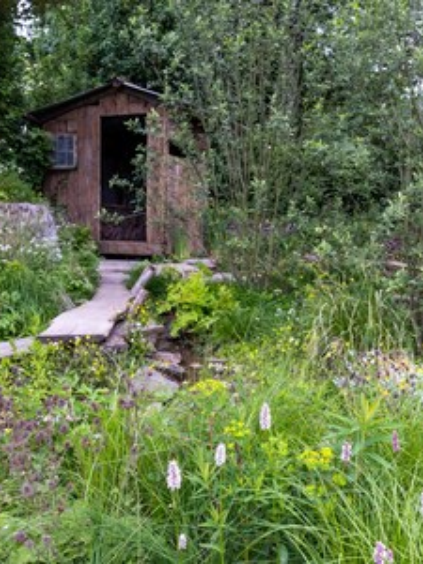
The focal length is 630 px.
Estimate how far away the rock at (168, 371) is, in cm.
402.0
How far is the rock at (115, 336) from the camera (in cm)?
420.7
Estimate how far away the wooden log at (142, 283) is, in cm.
608.6
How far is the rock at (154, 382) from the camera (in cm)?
321.7
